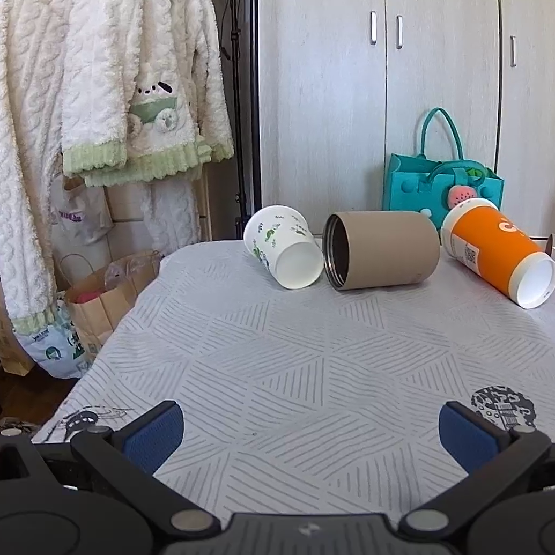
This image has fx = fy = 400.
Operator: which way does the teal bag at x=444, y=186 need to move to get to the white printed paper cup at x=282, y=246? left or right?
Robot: Left.
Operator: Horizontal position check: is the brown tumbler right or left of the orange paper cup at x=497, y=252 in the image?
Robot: Left.
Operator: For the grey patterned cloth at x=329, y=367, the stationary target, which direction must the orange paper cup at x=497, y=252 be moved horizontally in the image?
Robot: Left.
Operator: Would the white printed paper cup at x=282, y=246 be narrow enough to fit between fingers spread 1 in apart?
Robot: No.
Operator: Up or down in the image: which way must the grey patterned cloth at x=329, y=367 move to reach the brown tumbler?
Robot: Up.
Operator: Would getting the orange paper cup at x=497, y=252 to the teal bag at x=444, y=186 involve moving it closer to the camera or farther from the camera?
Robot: Farther.
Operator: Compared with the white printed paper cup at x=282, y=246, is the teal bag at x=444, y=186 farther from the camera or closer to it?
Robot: Farther.
